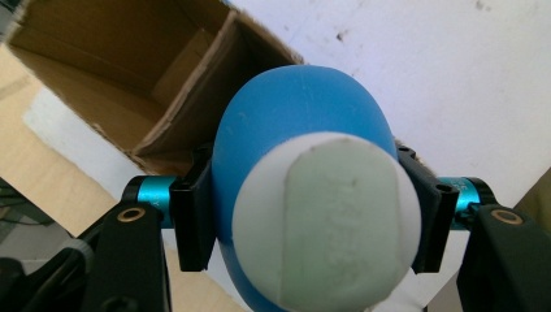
Give me the depth of pixel [419, 182]. Give it in mm. No need to be exact.
87

Relative to the white cap near [312, 215], how far back does pixel [60, 83] sit? Give it in mm. No need to be exact. Don't guess: give none if it isn't shown.
103

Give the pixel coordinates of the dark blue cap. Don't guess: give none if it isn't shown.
none

How far does the camera sit from pixel [166, 17]? Give it in mm. No need to be exact.
244

